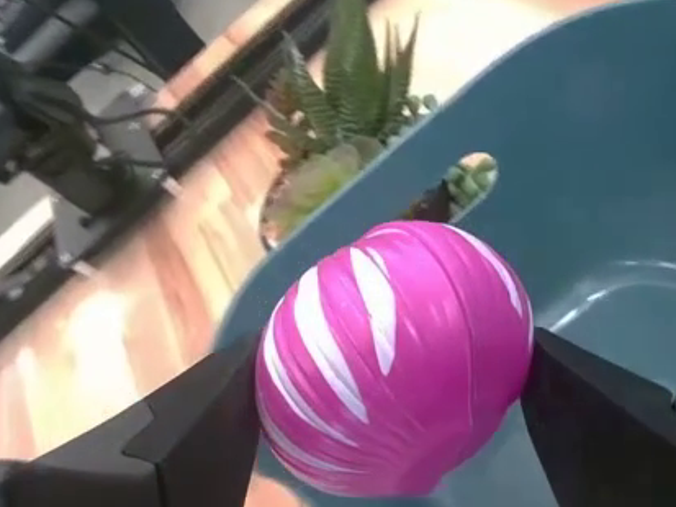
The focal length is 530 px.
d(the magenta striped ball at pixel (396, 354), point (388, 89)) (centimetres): 18.9
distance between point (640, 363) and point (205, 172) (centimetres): 35.4
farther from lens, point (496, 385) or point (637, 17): point (637, 17)
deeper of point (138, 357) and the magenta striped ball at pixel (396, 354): point (138, 357)
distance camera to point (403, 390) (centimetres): 8.0
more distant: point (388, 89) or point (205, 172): point (205, 172)
